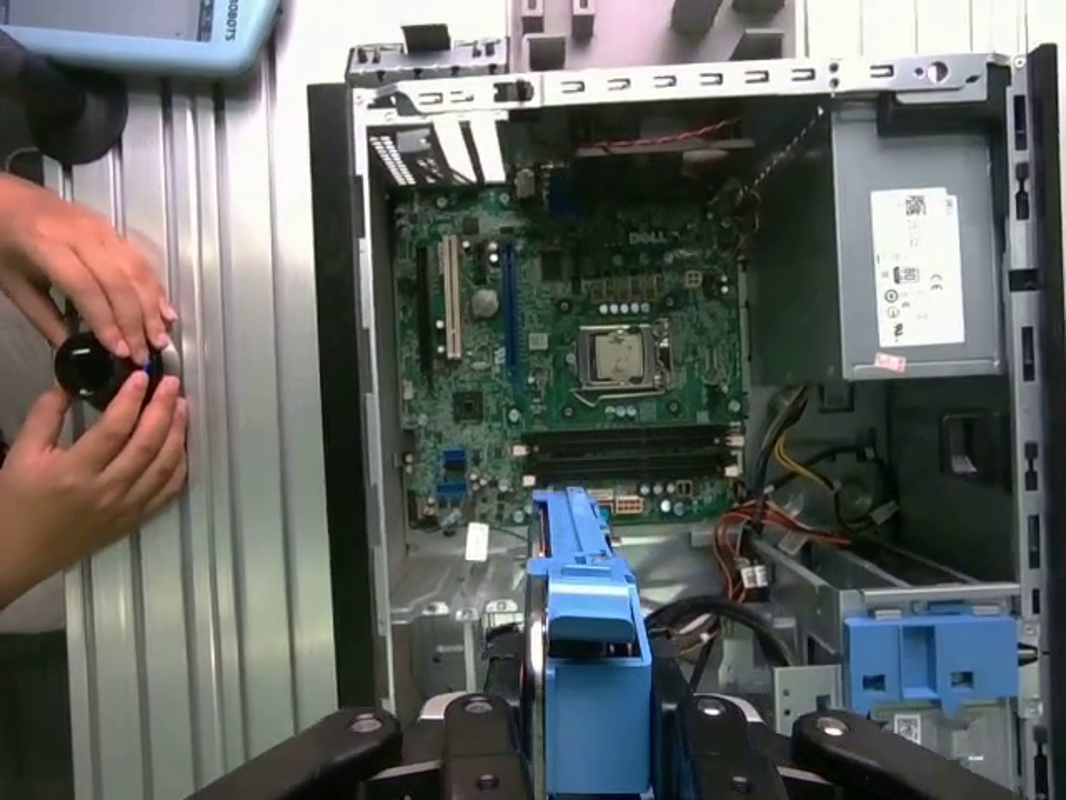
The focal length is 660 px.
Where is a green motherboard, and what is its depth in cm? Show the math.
Position in the image: (572, 357)
Opposite edges: (401, 352), (740, 344)
Apparent size = sqrt((740 - 401)^2 + (352 - 344)^2) = 339 px
Real size ≈ 24.3 cm
Distance from the camera = focal length * real size / apparent size = 660 * 24.3 / 339 = 47.3 cm
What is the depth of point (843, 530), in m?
0.45
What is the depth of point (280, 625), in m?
0.49
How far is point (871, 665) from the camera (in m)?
0.32
